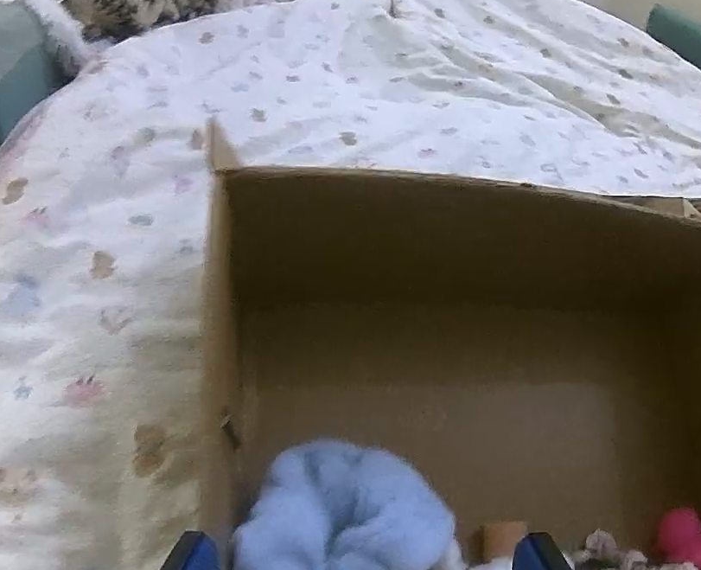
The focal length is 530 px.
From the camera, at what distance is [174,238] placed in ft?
1.336

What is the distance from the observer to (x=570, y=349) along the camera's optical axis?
0.984ft

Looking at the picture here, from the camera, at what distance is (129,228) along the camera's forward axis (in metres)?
0.404

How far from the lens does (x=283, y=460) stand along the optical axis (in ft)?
0.695

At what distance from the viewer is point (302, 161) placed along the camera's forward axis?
0.531 meters

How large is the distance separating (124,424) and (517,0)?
51.17 inches

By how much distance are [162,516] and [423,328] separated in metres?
0.172

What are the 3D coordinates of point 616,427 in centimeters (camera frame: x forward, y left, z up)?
(27.9, -15.8, -7.9)

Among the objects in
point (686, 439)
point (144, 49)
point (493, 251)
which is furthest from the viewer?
point (144, 49)

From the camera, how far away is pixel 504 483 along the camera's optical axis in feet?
0.836

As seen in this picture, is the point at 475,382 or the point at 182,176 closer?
the point at 475,382

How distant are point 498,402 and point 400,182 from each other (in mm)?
139

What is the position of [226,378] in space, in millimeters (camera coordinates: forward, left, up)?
(206, 49, -36)

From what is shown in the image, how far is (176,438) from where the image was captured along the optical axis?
27.0cm

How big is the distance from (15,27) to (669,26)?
1556 millimetres

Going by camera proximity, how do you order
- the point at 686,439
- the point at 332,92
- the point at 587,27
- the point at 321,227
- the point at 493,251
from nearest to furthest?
the point at 321,227, the point at 493,251, the point at 686,439, the point at 332,92, the point at 587,27

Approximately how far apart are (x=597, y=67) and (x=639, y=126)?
33.5 cm

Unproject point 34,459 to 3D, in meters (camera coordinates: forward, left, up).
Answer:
(0.241, 0.173, -0.086)

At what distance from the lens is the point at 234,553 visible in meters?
0.163

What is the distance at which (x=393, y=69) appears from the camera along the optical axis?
31.38 inches

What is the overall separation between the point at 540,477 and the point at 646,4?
1902 mm

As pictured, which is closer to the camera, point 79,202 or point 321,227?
point 321,227

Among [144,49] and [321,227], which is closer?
[321,227]
